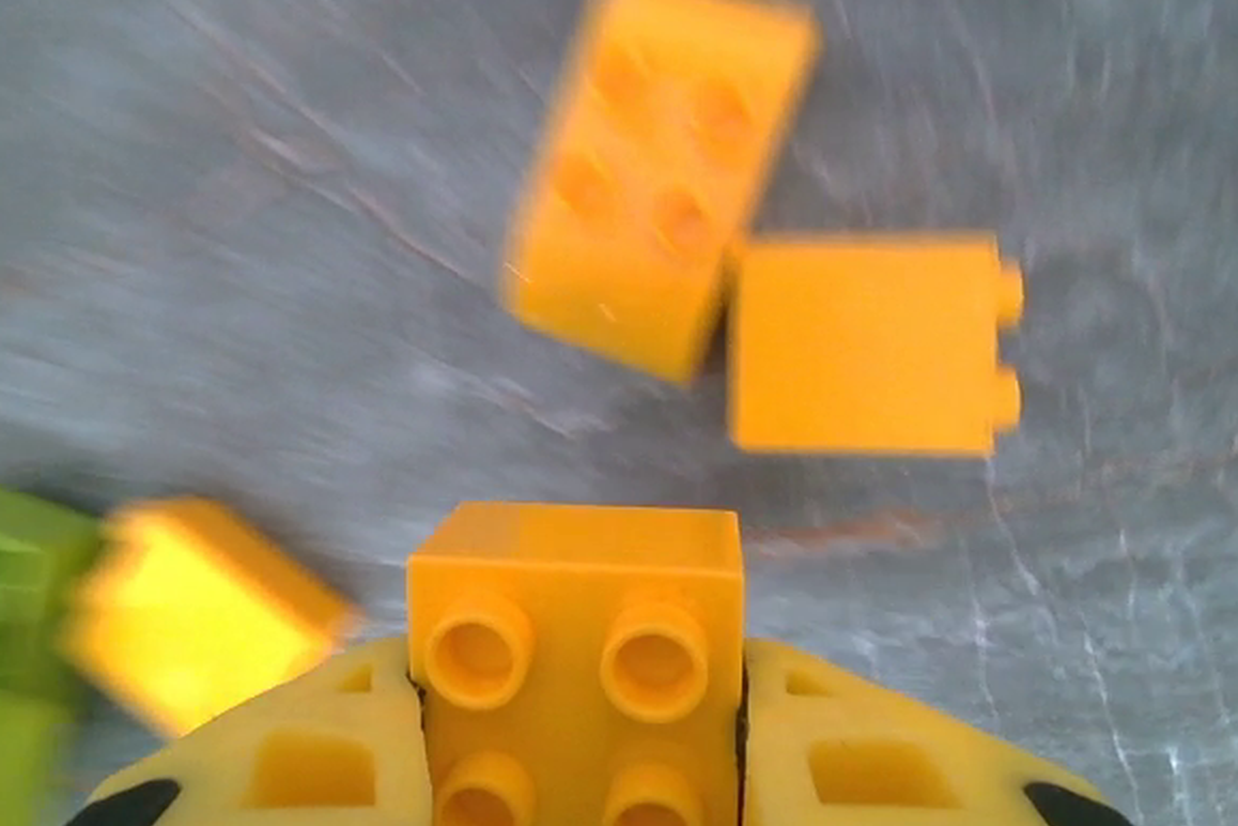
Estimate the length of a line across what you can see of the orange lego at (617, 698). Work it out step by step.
True size ≈ 3.1 cm
Opposite edges: (420, 698), (740, 698)
Size in the image = 740 − 420 = 320 px
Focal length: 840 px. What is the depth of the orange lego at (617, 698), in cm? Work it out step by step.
Depth = focal length × true size ÷ size in the image = 840 × 3.1 ÷ 320 = 8.1 cm
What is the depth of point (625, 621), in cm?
7.7
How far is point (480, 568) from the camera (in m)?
0.08
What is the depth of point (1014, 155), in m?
0.14
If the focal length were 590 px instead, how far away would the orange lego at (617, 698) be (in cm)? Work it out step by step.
Depth = focal length × true size ÷ size in the image = 590 × 3.1 ÷ 320 = 5.7 cm
